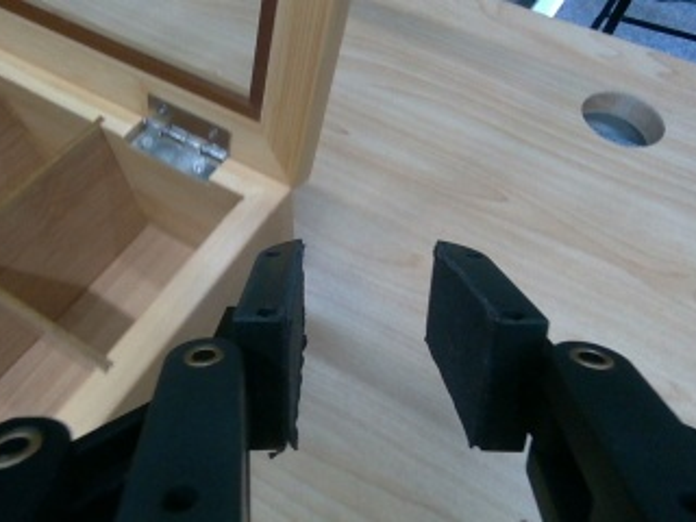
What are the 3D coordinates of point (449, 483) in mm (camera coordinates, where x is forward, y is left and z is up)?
(186, -39, -87)

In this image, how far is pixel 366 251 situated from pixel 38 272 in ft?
0.473

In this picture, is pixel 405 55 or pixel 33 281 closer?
pixel 33 281

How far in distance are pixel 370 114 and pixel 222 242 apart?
173 mm

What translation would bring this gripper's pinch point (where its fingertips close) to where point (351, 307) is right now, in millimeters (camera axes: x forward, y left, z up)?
(109, 1, -15)

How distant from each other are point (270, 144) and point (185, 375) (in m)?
0.108

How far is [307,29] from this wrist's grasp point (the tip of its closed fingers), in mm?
78

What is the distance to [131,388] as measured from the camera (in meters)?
0.125

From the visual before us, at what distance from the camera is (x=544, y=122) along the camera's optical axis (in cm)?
29.7

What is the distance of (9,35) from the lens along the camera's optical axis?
186mm

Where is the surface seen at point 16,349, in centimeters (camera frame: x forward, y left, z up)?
(18.8, 13.8, -3.7)

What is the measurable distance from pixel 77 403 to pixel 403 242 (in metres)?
0.165

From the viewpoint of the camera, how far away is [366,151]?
0.274 metres

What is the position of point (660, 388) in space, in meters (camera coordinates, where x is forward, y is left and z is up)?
(0.213, -0.136, -0.056)

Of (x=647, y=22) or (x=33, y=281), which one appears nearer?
(x=33, y=281)

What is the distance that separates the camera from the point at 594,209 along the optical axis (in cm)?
26.3

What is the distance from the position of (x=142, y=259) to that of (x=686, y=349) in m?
0.255

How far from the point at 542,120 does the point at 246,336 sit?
0.915 ft

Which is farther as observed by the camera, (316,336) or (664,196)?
(664,196)

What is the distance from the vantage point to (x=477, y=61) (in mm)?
324

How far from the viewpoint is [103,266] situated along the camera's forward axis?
212 millimetres

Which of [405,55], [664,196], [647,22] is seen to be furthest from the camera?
[647,22]

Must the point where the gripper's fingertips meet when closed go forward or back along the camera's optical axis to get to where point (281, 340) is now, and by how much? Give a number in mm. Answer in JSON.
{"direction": "back", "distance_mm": 38}

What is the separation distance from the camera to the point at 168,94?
0.167 metres

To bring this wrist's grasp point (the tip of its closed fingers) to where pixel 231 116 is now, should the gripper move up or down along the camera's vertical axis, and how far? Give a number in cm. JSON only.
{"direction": "up", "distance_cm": 5.6}

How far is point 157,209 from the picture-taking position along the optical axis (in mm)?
206

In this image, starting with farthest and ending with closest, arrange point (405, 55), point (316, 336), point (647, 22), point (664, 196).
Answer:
point (647, 22), point (405, 55), point (664, 196), point (316, 336)
